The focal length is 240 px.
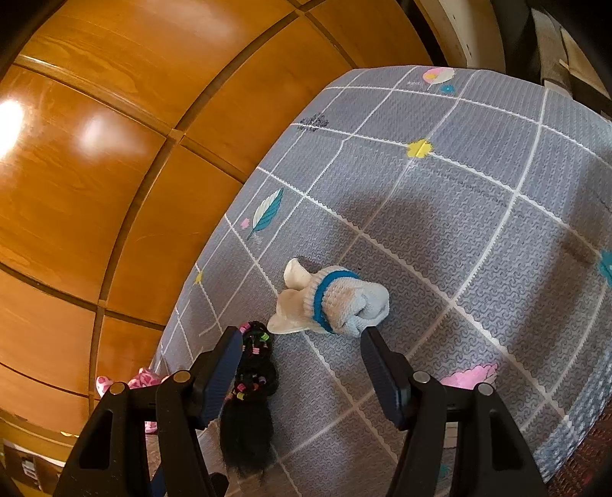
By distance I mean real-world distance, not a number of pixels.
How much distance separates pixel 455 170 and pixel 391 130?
0.099 meters

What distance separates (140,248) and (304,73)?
47.7 centimetres

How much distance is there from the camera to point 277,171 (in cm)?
34.0

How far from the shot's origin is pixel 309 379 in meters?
0.191

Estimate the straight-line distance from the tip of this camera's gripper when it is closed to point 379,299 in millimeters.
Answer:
58

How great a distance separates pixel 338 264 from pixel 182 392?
173 millimetres

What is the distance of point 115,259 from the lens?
1.154 ft

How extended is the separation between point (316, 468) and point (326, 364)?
0.099m

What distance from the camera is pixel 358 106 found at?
0.275 m

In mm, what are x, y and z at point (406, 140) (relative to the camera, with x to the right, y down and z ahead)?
(111, -134, 204)

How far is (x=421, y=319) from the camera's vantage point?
148 mm

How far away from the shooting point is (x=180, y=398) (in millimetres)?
61

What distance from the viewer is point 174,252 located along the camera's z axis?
0.419 meters

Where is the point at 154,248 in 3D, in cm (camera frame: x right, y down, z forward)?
(-28.3, -3.6, 39.1)

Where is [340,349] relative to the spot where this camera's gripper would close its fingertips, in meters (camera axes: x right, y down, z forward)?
(0.031, 0.031, 0.054)

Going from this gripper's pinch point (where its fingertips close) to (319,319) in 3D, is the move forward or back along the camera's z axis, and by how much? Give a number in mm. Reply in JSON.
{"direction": "forward", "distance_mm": 27}

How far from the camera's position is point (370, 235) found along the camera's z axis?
20.1cm

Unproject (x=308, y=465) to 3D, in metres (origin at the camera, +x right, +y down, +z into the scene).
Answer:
(0.007, 0.175, 0.153)

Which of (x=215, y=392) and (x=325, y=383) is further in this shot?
(x=325, y=383)

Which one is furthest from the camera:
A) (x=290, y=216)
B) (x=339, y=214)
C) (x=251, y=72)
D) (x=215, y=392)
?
(x=251, y=72)

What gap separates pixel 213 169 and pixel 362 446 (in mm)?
451

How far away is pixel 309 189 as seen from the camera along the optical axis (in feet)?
0.914

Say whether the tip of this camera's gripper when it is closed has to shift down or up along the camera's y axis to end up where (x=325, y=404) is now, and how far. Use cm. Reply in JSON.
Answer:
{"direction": "down", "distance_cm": 7.8}

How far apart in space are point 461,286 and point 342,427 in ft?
0.456

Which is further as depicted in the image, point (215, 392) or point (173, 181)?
point (173, 181)

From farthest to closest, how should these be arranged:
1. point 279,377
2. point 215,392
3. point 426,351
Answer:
point 279,377
point 426,351
point 215,392

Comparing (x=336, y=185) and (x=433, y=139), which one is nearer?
(x=433, y=139)
